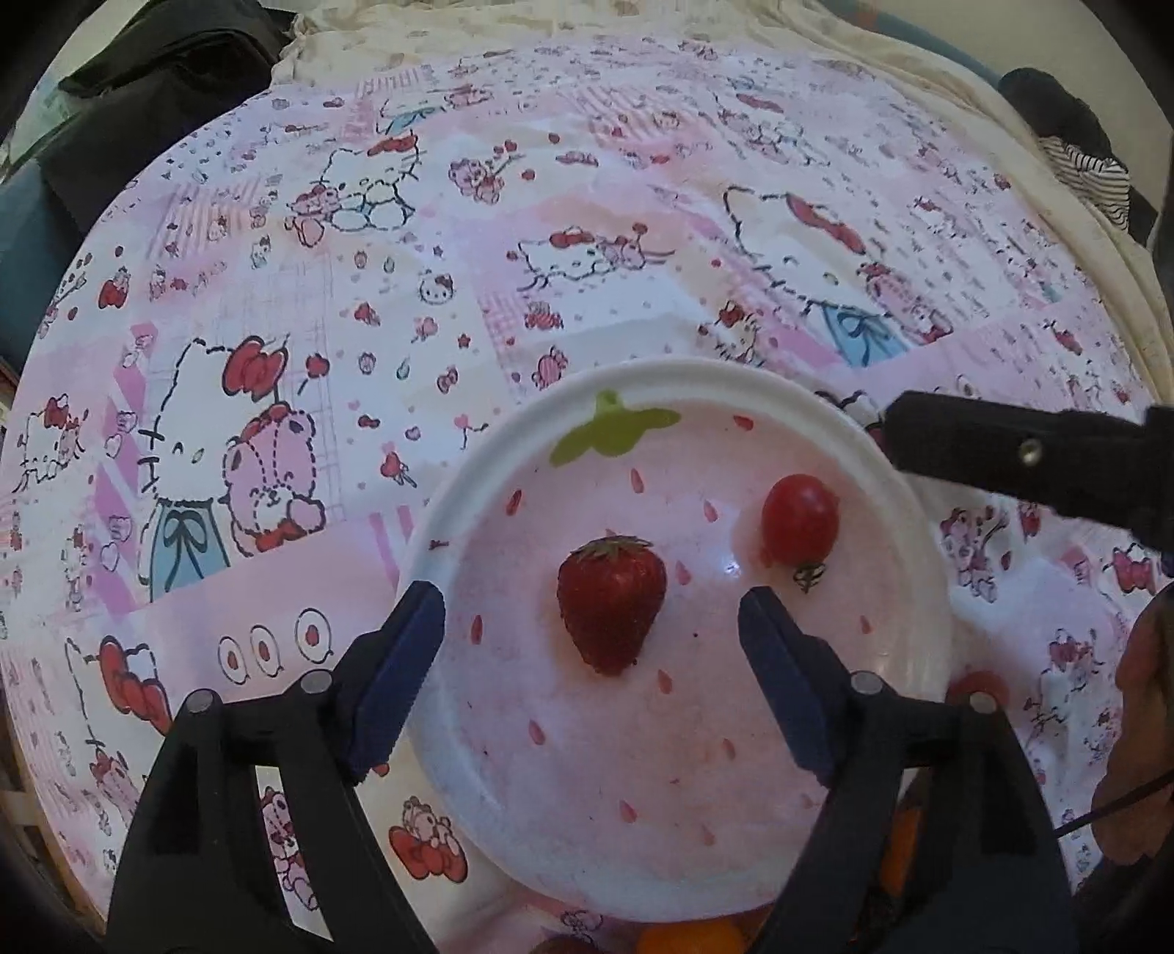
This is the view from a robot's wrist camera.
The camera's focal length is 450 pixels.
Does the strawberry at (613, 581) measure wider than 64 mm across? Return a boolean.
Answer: false
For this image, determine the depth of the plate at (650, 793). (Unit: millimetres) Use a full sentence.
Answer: The estimated depth of the plate at (650, 793) from the camera is 124 mm.
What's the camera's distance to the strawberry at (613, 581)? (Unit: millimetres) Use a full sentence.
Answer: In this image, the depth of the strawberry at (613, 581) is roughly 130 mm.
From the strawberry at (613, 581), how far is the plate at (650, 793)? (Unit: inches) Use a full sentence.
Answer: In the real scene, the strawberry at (613, 581) and the plate at (650, 793) are separated by 3 in, point to point.
